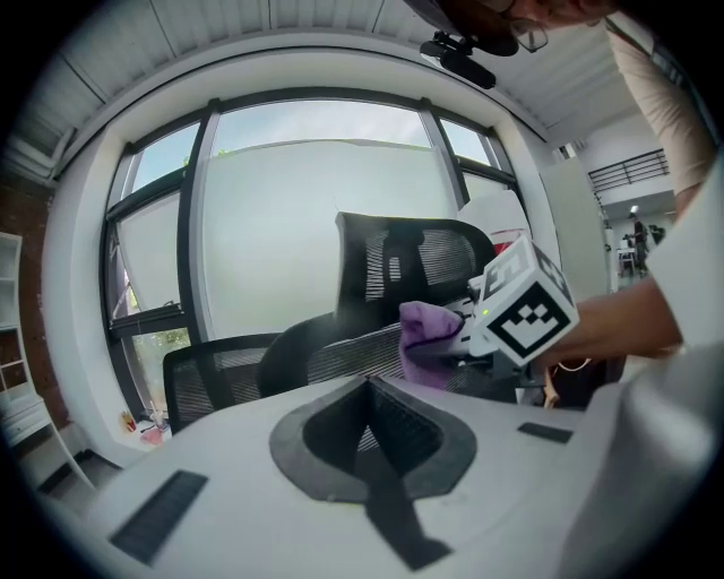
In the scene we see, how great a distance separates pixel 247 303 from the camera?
0.808 meters

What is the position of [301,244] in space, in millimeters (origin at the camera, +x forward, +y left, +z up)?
(868, 324, 228)

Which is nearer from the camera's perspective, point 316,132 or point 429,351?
point 429,351

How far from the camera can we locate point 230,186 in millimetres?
765

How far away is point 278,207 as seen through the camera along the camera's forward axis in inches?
32.90

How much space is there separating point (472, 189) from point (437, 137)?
0.494 meters

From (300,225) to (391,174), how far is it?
2.182ft

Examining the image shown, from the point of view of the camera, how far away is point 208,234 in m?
0.749

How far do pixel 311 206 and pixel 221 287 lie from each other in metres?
0.671

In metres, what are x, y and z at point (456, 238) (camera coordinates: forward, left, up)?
(0.319, -0.194, 0.102)

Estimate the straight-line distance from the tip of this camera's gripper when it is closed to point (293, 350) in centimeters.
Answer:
10.5

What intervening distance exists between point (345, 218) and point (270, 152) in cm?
110.9

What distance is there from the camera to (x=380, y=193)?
3.146 feet

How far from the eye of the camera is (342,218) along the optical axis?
19.3cm

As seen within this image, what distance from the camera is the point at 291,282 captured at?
2.819 ft

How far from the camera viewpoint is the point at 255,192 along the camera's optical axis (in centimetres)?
80.2

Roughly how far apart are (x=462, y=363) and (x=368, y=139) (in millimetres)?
1335

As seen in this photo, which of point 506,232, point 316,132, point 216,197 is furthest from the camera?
point 316,132

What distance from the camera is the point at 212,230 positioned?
753mm

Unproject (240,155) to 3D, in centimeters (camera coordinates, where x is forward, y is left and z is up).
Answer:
(76.6, 75.6, 82.3)

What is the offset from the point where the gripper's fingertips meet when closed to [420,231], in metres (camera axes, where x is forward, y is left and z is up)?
(0.201, -0.104, 0.162)

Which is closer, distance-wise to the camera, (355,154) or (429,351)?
(429,351)

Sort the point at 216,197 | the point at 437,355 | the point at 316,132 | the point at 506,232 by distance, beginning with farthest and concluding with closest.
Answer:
the point at 316,132, the point at 216,197, the point at 506,232, the point at 437,355

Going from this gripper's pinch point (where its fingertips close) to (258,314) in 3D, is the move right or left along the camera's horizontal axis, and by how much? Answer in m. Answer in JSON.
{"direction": "left", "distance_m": 0.558}

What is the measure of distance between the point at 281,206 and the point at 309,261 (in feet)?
1.164

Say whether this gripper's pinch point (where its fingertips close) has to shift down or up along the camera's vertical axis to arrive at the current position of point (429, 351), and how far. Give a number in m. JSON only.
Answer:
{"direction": "down", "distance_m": 0.023}

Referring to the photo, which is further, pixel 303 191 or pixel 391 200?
pixel 391 200
